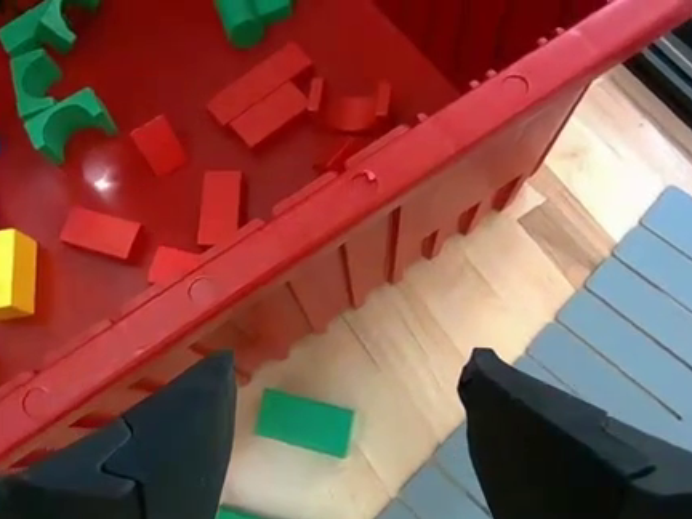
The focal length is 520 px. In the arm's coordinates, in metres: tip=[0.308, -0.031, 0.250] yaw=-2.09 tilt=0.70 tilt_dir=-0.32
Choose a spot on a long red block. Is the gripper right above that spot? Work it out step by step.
Long red block: at (289, 63)
Where the gripper would land: (389, 429)
Error right in the image ≈ -0.067 m
Error up in the image ≈ 0.288 m
Image right, in the arm's axes = (cos(yaw), sin(yaw)) = (cos(-2.09), sin(-2.09)) = (-0.496, -0.868)
Image up, in the arm's axes = (-sin(yaw), cos(yaw)) = (0.868, -0.496)
Move = error right × image right + error up × image up = -0.067 × (-0.496, -0.868) + 0.288 × (0.868, -0.496) = (0.283, -0.085) m
New position = tip + move = (0.308, -0.031) + (0.283, -0.085) = (0.591, -0.116) m
Length of the move = √(0.283² + (-0.085)²) = 0.295 m
Lined up (within 0.02 m)? 0.295 ≥ 0.02, so no
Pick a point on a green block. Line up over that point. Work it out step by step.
Green block: at (300, 422)
Where the gripper would land: (389, 429)
Error right in the image ≈ -0.059 m
Error up in the image ≈ 0.006 m
Image right, in the arm's axes = (cos(yaw), sin(yaw)) = (cos(-2.09), sin(-2.09)) = (-0.496, -0.868)
Image up, in the arm's axes = (-sin(yaw), cos(yaw)) = (0.868, -0.496)
Move = error right × image right + error up × image up = -0.059 × (-0.496, -0.868) + 0.006 × (0.868, -0.496) = (0.034, 0.048) m
New position = tip + move = (0.308, -0.031) + (0.034, 0.048) = (0.342, 0.017) m
Length of the move = √(0.034² + 0.048²) = 0.059 m
Lined up already (within 0.02 m)? 0.059 ≥ 0.02, so no
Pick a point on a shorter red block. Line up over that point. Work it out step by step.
Shorter red block: at (100, 233)
Where the gripper would land: (389, 429)
Error right in the image ≈ -0.211 m
Error up in the image ≈ 0.146 m
Image right, in the arm's axes = (cos(yaw), sin(yaw)) = (cos(-2.09), sin(-2.09)) = (-0.496, -0.868)
Image up, in the arm's axes = (-sin(yaw), cos(yaw)) = (0.868, -0.496)
Move = error right × image right + error up × image up = -0.211 × (-0.496, -0.868) + 0.146 × (0.868, -0.496) = (0.231, 0.111) m
New position = tip + move = (0.308, -0.031) + (0.231, 0.111) = (0.539, 0.080) m
Length of the move = √(0.231² + 0.111²) = 0.256 m
Lined up already (within 0.02 m)? 0.256 ≥ 0.02, so no
